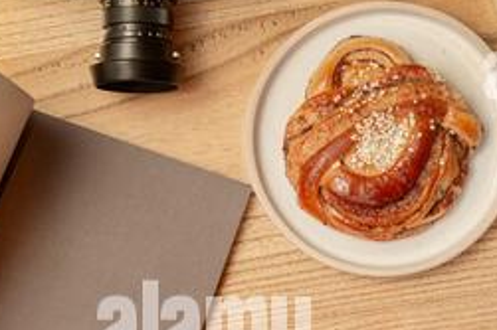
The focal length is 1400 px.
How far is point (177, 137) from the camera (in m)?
0.891
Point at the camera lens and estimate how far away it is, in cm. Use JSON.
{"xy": [137, 40], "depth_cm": 84.7}
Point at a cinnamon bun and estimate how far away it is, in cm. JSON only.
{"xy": [379, 141], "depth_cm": 83.8}
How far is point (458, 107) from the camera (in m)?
0.838
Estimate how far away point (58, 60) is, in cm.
89.2
